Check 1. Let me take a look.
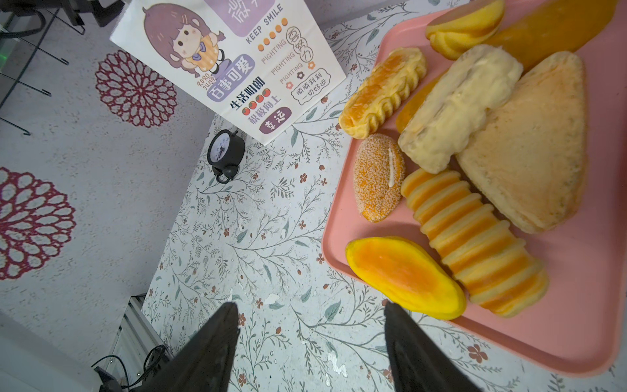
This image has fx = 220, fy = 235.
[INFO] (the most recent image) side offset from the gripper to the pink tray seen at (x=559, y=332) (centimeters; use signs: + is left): -21.0
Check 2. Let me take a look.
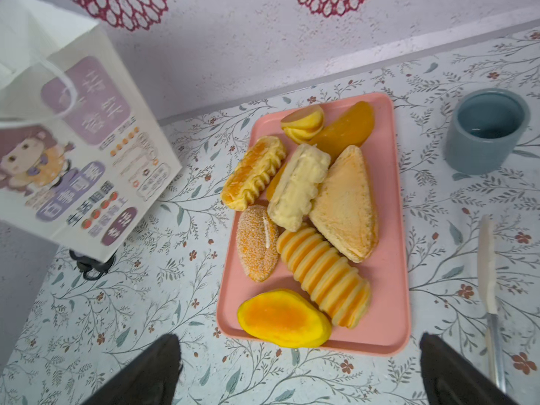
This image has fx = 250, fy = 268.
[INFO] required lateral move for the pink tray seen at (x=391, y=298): right
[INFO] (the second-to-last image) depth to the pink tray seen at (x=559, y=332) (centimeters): 18.3
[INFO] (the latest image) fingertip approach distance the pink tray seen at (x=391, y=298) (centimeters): 16.7
